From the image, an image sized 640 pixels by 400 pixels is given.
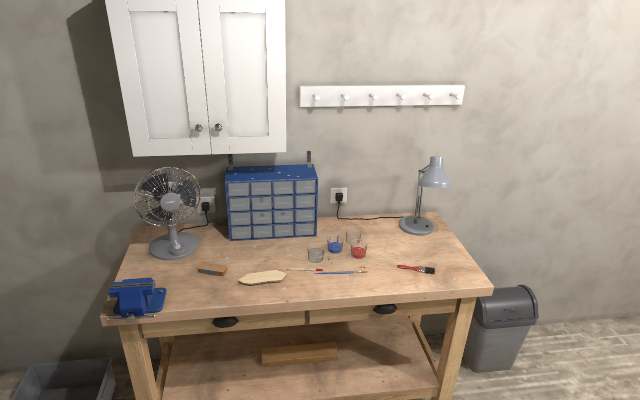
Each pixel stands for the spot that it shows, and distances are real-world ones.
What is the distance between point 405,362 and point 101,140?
1.768 meters

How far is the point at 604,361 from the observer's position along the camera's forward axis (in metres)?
2.602

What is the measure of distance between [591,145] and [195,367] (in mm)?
2283

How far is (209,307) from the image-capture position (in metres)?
1.634

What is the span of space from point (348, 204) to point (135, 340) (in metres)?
1.126

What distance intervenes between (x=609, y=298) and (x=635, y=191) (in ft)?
2.557

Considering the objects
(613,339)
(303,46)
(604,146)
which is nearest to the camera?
(303,46)

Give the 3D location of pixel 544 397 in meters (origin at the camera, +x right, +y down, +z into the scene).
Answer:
(1.195, 1.051, 2.370)

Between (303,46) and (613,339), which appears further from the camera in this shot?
(613,339)

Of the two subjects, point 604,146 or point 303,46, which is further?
point 604,146

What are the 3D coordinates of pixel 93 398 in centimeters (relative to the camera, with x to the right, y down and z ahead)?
(-116.2, 101.8, 228.5)

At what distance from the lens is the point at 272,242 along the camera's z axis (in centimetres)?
202.7

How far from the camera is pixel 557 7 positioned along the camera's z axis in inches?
75.83

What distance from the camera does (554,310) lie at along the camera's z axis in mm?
2818

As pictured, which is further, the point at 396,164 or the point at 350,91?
the point at 396,164

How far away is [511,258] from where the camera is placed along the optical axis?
256.1 centimetres

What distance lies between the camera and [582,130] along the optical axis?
2.232 metres

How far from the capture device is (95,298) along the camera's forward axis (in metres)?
2.277

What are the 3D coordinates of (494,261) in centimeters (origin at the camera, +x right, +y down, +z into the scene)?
(100.0, 35.2, 255.3)

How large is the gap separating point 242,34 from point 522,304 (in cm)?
190.6

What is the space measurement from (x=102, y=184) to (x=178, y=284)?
635 mm

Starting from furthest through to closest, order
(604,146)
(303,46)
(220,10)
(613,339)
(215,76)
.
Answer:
(613,339) → (604,146) → (303,46) → (215,76) → (220,10)

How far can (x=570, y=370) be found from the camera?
2536mm
